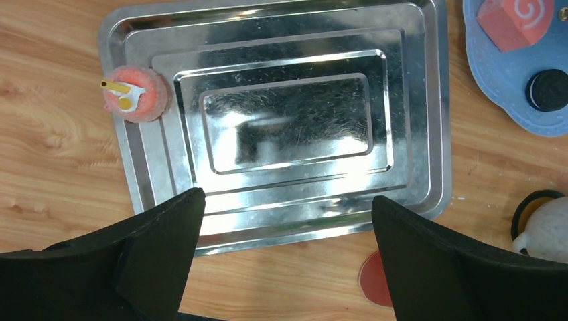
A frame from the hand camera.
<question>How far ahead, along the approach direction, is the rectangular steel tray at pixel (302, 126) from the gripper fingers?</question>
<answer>About 14.9 centimeters along the axis.</answer>
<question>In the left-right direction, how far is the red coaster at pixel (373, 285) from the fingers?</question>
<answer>Around 10.3 centimeters to the right.</answer>
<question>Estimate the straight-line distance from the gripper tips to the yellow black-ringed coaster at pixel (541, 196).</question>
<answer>The gap is 36.8 centimeters.</answer>
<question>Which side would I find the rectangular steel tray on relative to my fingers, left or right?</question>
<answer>Looks like right.</answer>
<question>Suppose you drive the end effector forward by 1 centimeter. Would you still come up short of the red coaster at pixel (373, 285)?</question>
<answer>Yes</answer>
